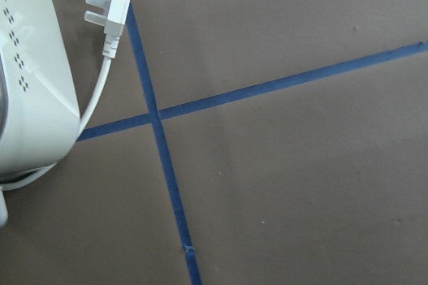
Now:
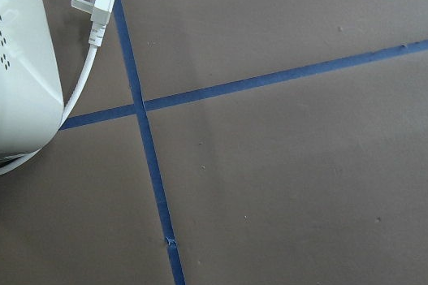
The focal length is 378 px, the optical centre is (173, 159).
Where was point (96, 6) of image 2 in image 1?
[109, 18]
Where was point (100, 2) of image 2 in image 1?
[113, 15]
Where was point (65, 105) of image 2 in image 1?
[81, 117]
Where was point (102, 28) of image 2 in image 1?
[116, 39]
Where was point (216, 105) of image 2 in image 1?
[230, 112]
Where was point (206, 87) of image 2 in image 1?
[220, 94]
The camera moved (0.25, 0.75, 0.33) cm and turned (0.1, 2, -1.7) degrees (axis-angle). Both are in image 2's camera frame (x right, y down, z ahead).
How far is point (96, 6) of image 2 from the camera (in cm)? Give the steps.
In image 1: (109, 18)
Lens distortion: small
With the camera's turn undone = (109, 18) rotated by (-0.1, -2, 1.7) degrees = (100, 16)
Disparity in y = 16 - 6 = 10 px
Pixels from centre = 16 - 159 = -143 px
Depth = (focal length × move down - pixels from centre × move ahead) / disparity = (378 × 0.75 - (-143) × 0.33) / 10 = (283.5 - (-47.19)) / 10 = 330.69 / 10 = 33.1 cm
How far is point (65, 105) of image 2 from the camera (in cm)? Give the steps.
In image 1: (81, 117)
Lens distortion: small
With the camera's turn undone = (81, 117) rotated by (-0.1, -2, 1.7) degrees = (68, 114)
Disparity in y = 114 - 105 = 9 px, too small to triangulate
Depth ≈ 34.8 cm
